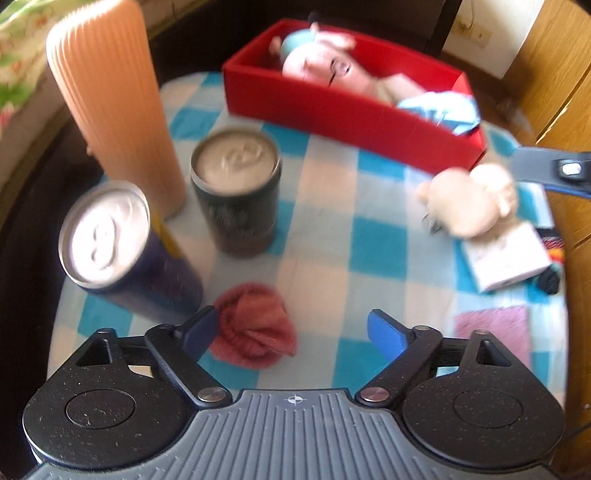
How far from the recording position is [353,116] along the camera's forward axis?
0.254 m

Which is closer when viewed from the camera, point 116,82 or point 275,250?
point 116,82

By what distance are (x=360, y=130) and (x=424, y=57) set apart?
206 mm

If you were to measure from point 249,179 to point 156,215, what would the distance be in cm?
5.7

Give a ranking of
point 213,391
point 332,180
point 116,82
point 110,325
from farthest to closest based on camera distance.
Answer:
point 332,180 → point 110,325 → point 116,82 → point 213,391

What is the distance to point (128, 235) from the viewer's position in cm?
10.8

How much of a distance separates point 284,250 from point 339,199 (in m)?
0.077

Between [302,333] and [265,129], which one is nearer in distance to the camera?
[302,333]

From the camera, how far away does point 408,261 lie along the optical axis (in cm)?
24.3

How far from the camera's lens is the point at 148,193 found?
0.189 meters

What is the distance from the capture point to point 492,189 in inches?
8.60

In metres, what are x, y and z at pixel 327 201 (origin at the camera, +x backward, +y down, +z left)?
(-0.262, -0.047, -0.032)

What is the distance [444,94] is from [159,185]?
30.6cm

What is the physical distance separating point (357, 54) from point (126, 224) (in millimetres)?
405

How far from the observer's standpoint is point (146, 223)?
111 millimetres

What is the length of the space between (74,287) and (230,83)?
26.5cm

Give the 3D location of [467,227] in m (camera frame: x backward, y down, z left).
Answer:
(-0.218, -0.020, -0.158)

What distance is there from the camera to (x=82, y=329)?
186mm

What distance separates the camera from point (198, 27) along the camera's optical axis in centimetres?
38.9

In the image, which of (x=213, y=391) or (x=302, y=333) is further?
(x=302, y=333)

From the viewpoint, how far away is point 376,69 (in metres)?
0.350

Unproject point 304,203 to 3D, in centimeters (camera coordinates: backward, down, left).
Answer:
(-25.8, -4.4, -0.9)

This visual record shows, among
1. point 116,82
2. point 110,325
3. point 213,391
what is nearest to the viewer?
point 213,391
